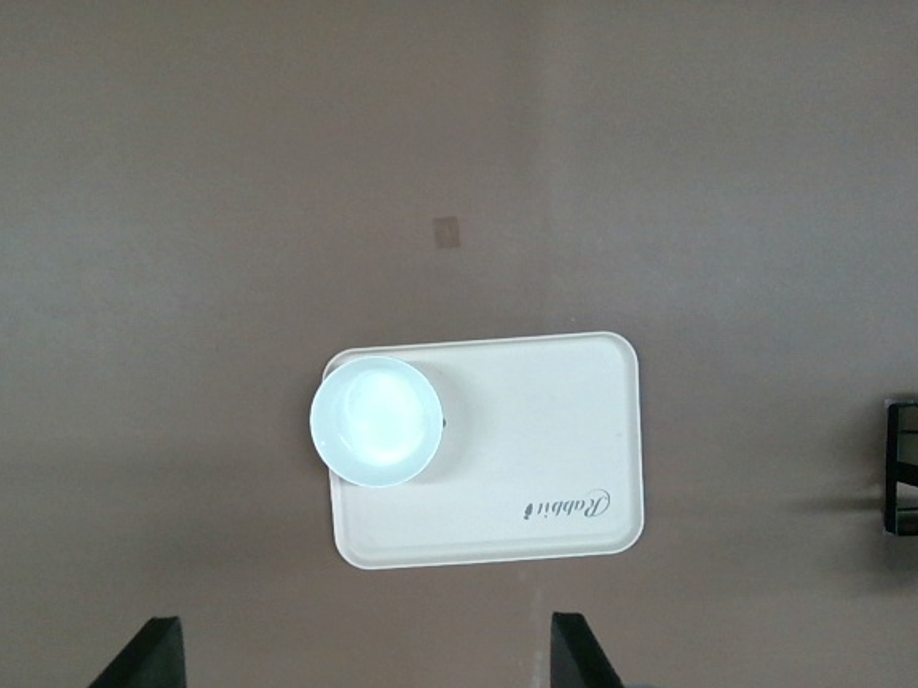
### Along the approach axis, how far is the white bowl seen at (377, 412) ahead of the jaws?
About 43.1 cm, forward only.

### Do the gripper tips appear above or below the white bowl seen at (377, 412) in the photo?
In the photo, the gripper tips are below the white bowl seen at (377, 412).

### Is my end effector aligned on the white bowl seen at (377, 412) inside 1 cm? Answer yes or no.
no

